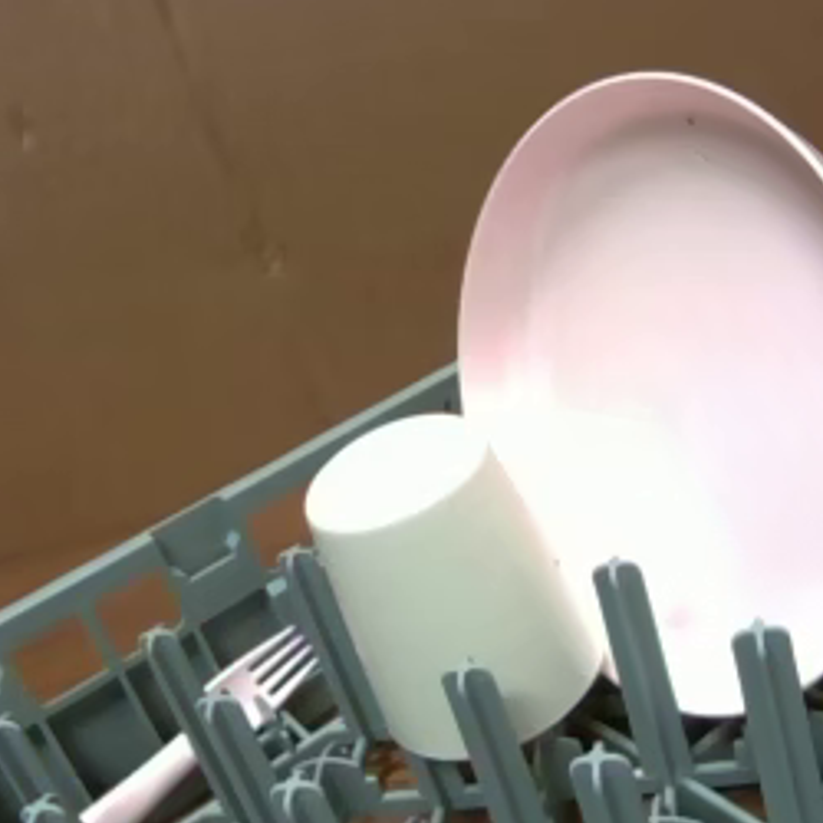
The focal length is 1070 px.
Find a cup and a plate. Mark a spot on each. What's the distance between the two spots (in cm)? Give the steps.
Cup: pixel (439, 561), depth ≈ 29.4 cm
Plate: pixel (689, 330), depth ≈ 32.5 cm
Difference in the image plane ≈ 10.2 cm
Depth difference = 32.5 - 29.4 = 3.1 cm
Distance = √(difference in the image plane² + depth difference²) = √(10.2² + 3.1²) = 10.7 cm
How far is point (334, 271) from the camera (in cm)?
59.8
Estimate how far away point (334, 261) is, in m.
0.595
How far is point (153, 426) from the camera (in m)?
0.646
